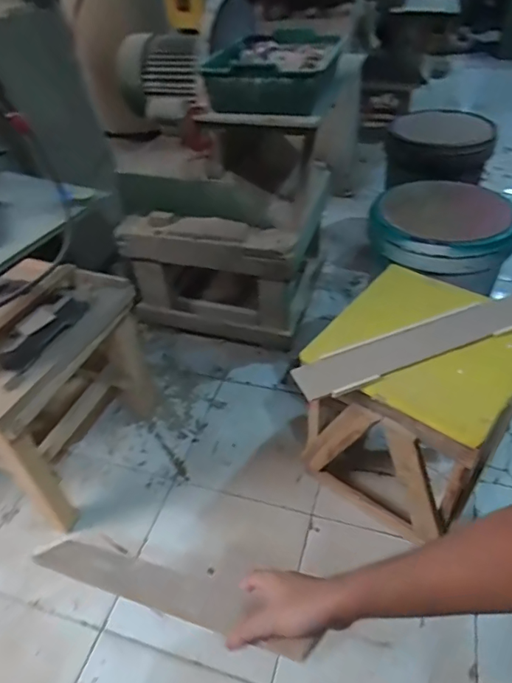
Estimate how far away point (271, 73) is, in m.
0.907
